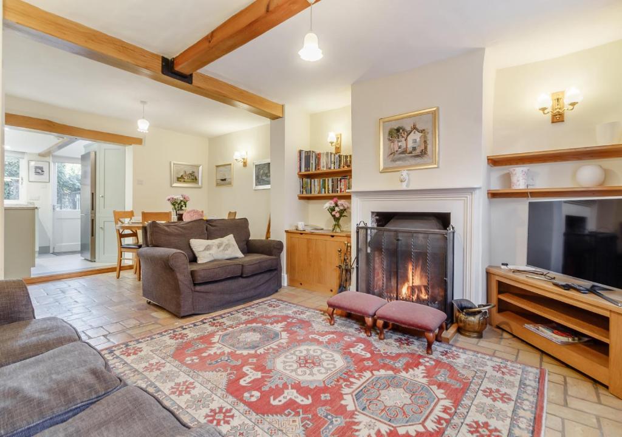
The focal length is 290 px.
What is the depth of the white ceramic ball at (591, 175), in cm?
245.7
